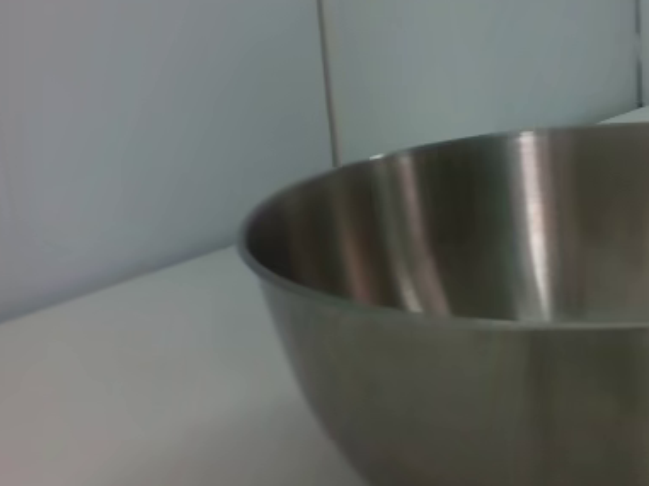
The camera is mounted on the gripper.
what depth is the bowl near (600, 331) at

About 8.4 inches.

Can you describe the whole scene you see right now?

A shiny metal bowl sits close to me on the right, partly cut off by the edge of the view. It is on a plain white surface, with a pale wall divided by thin vertical seams behind it.

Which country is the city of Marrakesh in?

Marrakesh is in Morocco.

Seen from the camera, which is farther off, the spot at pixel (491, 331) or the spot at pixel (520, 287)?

The spot at pixel (520, 287).

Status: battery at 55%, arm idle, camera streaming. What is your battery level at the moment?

55%.

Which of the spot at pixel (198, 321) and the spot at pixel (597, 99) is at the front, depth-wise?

The spot at pixel (198, 321).

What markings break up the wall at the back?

Thin, dark vertical lines divide the wall into panels.

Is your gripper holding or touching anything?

I can't see my gripper in this view, so I can't tell whether it is holding or touching anything.

